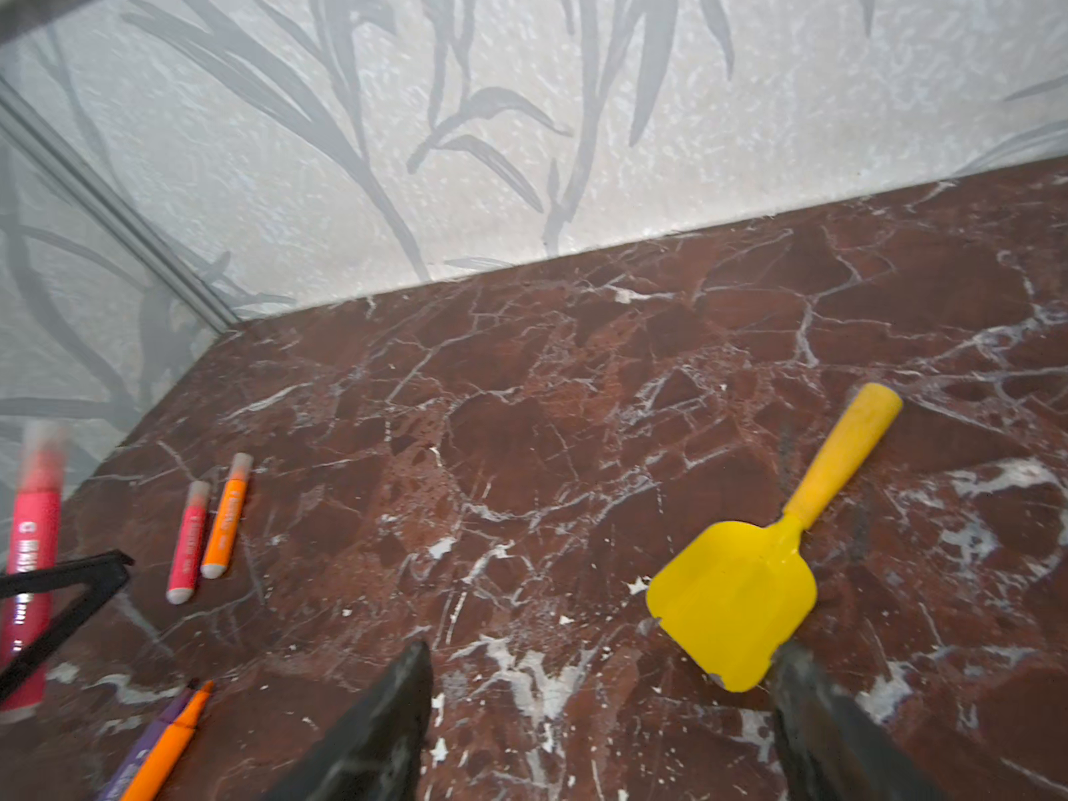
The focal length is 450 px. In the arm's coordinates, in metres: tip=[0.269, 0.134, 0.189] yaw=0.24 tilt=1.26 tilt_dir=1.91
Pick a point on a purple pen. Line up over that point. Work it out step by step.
Purple pen: pixel (143, 746)
Spot straight below the gripper: (703, 784)
Offset right in the image ≈ -0.359 m
Offset up in the image ≈ 0.032 m
Image right, in the arm's axes = (cos(yaw), sin(yaw)) = (cos(0.24), sin(0.24)) = (0.971, 0.238)
Image up, in the arm's axes = (-sin(yaw), cos(yaw)) = (-0.238, 0.971)
Move = offset right · image right + offset up · image up = -0.359 · (0.971, 0.238) + 0.032 · (-0.238, 0.971) = (-0.356, -0.054) m
Goal = tip + move = (0.269, 0.134) + (-0.356, -0.054) = (-0.087, 0.080) m
Length of the move = √((-0.356)² + (-0.054)²) = 0.360 m
Lined up to begin with (within 0.02 m)? 0.360 ≥ 0.02, so no
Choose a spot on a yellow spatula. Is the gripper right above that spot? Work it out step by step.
Yellow spatula: pixel (731, 596)
Spot straight below the gripper: (703, 784)
Offset right in the image ≈ 0.031 m
Offset up in the image ≈ 0.077 m
Image right, in the arm's axes = (cos(yaw), sin(yaw)) = (cos(0.24), sin(0.24)) = (0.971, 0.238)
Image up, in the arm's axes = (-sin(yaw), cos(yaw)) = (-0.238, 0.971)
Move = offset right · image right + offset up · image up = 0.031 · (0.971, 0.238) + 0.077 · (-0.238, 0.971) = (0.012, 0.082) m
Goal = tip + move = (0.269, 0.134) + (0.012, 0.082) = (0.281, 0.216) m
Length of the move = √(0.012² + 0.082²) = 0.083 m
Lined up (within 0.02 m)? 0.083 ≥ 0.02, so no
